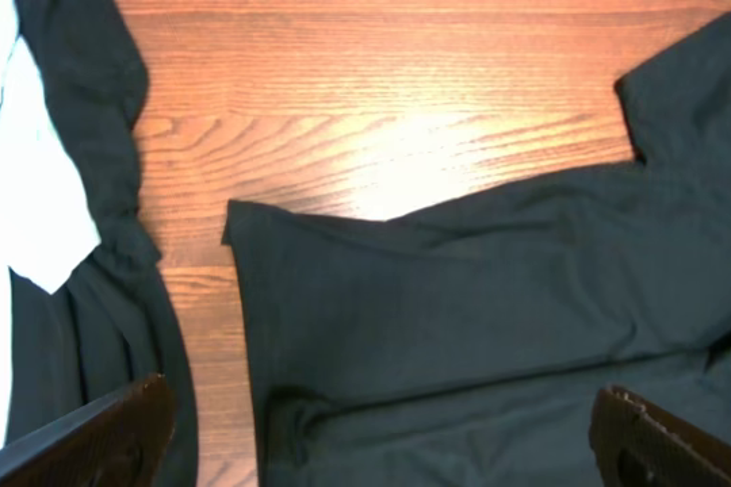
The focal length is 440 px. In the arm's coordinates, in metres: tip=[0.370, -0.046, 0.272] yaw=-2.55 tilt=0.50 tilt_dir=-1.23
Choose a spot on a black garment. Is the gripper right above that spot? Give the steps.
Black garment: pixel (447, 319)
Where the gripper would land: (338, 292)
Offset right in the picture ≈ 0.095 m
Offset up in the picture ≈ -0.023 m
Picture right, in the arm's axes = (cos(yaw), sin(yaw)) = (cos(-2.55), sin(-2.55)) = (-0.830, -0.558)
Picture up, in the arm's axes = (-sin(yaw), cos(yaw)) = (0.558, -0.830)
Move = offset right × picture right + offset up × picture up = 0.095 × (-0.830, -0.558) + (-0.023) × (0.558, -0.830) = (-0.092, -0.034) m
New position = tip + move = (0.370, -0.046) + (-0.092, -0.034) = (0.278, -0.080) m
Distance to move = √((-0.092)² + (-0.034)²) = 0.098 m
Lined up (within 0.02 m)? 0.098 ≥ 0.02, so no
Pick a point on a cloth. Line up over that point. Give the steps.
Cloth: pixel (20, 218)
Where the gripper would land: (338, 292)
Offset right in the picture ≈ -0.228 m
Offset up in the picture ≈ 0.055 m
Picture right, in the arm's axes = (cos(yaw), sin(yaw)) = (cos(-2.55), sin(-2.55)) = (-0.830, -0.558)
Picture up, in the arm's axes = (-sin(yaw), cos(yaw)) = (0.558, -0.830)
Move = offset right × picture right + offset up × picture up = -0.228 × (-0.830, -0.558) + 0.055 × (0.558, -0.830) = (0.220, 0.082) m
New position = tip + move = (0.370, -0.046) + (0.220, 0.082) = (0.590, 0.036) m
Distance to move = √(0.220² + 0.082²) = 0.235 m
Already lined up (within 0.02 m)? 0.235 ≥ 0.02, so no
